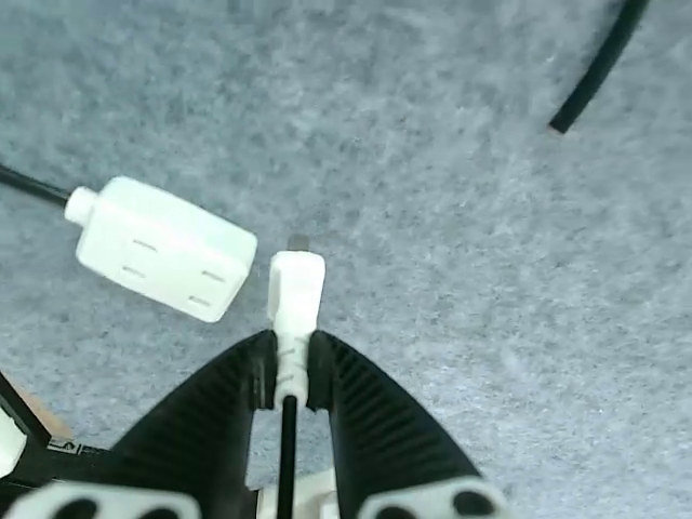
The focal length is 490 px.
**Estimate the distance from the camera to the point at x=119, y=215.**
6.1 inches

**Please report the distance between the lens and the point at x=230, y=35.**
5.5 inches

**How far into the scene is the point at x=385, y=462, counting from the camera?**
3.4 inches

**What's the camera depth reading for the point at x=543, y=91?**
5.7 inches

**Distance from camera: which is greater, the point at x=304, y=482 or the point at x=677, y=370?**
the point at x=304, y=482

